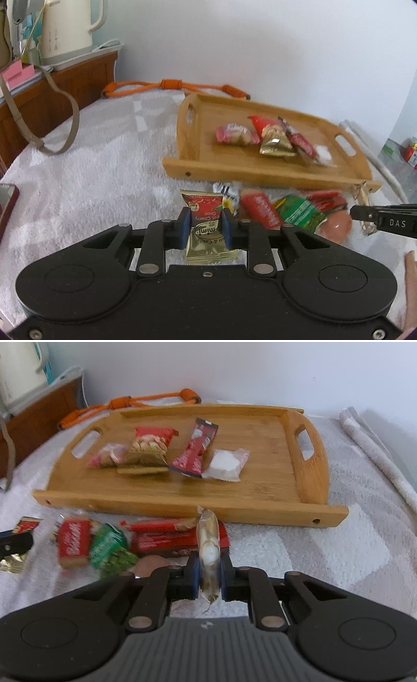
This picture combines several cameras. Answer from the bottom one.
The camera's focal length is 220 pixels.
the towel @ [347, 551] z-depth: 19 centimetres
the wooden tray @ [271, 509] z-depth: 20 centimetres
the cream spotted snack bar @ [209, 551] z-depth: 14 centimetres
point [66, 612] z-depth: 6 centimetres
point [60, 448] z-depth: 40 centimetres
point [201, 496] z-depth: 24 centimetres
